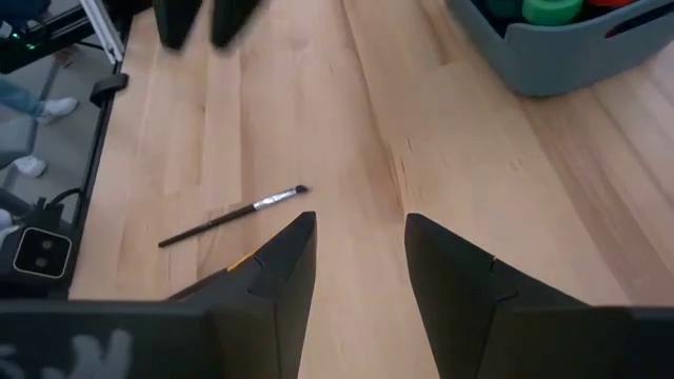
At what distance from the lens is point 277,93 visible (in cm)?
36.5

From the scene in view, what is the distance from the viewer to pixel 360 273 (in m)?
0.253

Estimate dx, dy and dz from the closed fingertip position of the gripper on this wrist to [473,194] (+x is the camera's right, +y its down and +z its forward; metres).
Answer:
(0.093, -0.016, 0.143)

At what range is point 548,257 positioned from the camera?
8.61 inches

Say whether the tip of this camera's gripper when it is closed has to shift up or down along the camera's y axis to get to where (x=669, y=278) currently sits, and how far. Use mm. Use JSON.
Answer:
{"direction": "down", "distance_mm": 32}

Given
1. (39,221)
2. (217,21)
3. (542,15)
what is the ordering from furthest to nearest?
1. (39,221)
2. (542,15)
3. (217,21)

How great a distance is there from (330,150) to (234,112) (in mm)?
133

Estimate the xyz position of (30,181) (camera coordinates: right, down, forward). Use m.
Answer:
(-1.684, -0.052, 1.867)

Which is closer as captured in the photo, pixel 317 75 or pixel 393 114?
pixel 393 114

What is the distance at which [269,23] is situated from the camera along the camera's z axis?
1.402ft

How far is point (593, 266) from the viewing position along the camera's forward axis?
209 mm

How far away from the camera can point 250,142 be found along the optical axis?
13.63 inches

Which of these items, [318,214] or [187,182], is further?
[187,182]

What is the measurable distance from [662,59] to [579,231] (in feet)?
0.504

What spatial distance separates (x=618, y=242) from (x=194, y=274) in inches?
12.40

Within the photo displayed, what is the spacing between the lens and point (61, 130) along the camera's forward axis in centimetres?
200.7

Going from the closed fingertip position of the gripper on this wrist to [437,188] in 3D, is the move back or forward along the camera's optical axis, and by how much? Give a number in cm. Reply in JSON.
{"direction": "forward", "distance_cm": 15.3}

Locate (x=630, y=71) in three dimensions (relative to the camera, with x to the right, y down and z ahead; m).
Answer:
(0.224, -0.091, 0.255)

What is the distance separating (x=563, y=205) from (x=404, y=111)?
14.4 cm

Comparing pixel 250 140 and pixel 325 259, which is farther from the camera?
pixel 250 140

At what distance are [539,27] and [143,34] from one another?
0.541 meters

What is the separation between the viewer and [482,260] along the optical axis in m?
0.072

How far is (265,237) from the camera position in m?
0.291

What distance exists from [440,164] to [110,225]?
0.338 m

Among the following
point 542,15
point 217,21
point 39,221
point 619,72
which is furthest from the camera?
point 39,221

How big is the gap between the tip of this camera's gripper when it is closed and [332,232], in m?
0.166

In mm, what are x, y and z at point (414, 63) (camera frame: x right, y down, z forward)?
(76, -122, 325)
